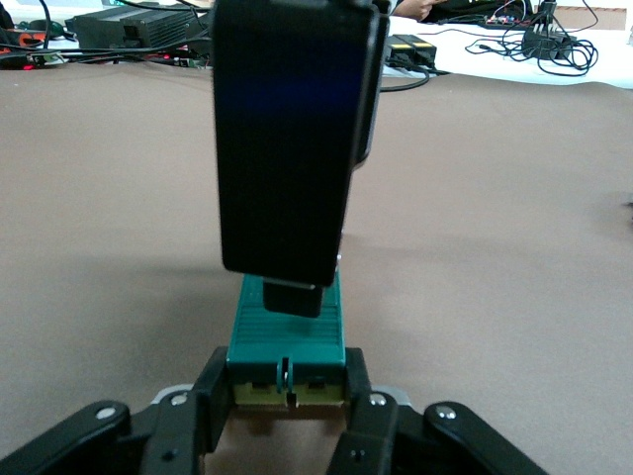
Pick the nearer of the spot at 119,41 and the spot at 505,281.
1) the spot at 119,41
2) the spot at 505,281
2

